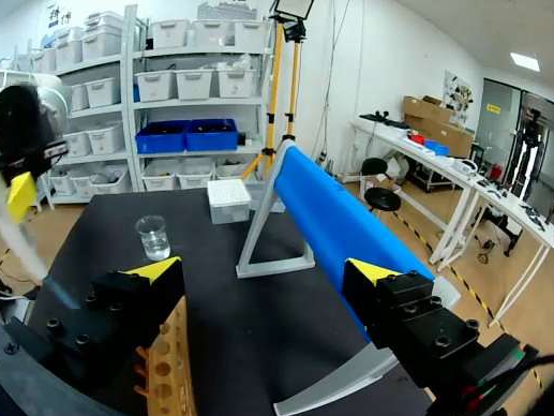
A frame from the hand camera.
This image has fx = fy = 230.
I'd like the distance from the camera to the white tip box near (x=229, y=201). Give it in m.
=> Roughly 0.56 metres.
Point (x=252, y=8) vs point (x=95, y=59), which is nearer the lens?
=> Point (x=95, y=59).
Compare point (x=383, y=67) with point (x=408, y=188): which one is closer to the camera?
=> Point (x=383, y=67).
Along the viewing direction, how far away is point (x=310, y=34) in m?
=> Roughly 1.88 metres.
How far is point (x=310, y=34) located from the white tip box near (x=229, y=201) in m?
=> Roughly 2.30 metres.
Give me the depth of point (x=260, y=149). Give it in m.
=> Roughly 1.90 metres.
